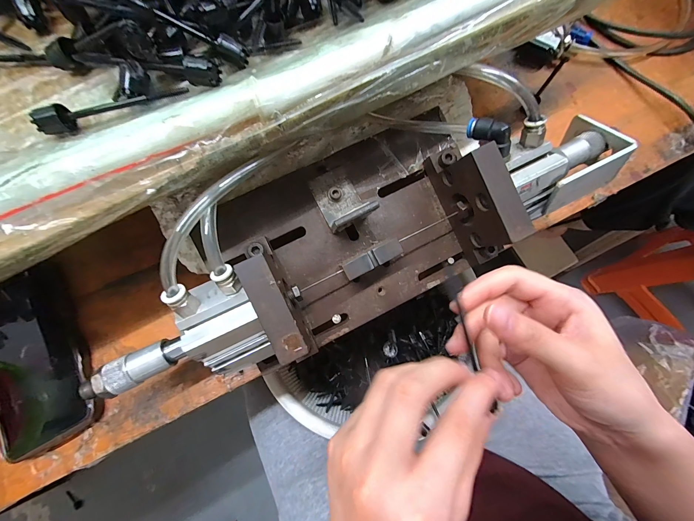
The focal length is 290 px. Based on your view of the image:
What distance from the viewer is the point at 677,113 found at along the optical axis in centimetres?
33.0

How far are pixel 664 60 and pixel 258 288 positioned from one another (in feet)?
1.793

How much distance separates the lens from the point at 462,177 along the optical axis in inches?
8.68

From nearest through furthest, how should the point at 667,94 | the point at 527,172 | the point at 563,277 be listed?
the point at 527,172 → the point at 667,94 → the point at 563,277

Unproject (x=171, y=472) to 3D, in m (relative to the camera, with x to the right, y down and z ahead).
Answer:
(-0.519, 0.625, 0.865)

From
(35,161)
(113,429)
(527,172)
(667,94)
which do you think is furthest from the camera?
(667,94)

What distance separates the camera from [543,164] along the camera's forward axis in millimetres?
212

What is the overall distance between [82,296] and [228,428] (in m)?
0.793

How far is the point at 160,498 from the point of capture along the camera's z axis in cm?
85.1

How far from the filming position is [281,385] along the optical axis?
1.431 ft

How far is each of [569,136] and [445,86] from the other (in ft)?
0.403

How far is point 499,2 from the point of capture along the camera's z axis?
19.4 centimetres

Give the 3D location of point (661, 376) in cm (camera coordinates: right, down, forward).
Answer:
(57.7, 21.3, 53.8)

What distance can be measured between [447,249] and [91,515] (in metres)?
1.260

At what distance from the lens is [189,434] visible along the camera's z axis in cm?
88.7

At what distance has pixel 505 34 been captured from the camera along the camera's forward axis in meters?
0.205

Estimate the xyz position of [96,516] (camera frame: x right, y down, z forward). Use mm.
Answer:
(-724, 742, 849)

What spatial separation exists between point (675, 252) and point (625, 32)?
67.5 cm

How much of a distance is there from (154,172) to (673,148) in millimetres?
507

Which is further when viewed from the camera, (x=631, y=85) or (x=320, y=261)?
(x=631, y=85)

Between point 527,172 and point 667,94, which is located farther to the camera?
point 667,94

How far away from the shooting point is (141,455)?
2.870 ft

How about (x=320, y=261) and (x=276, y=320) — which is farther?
(x=320, y=261)
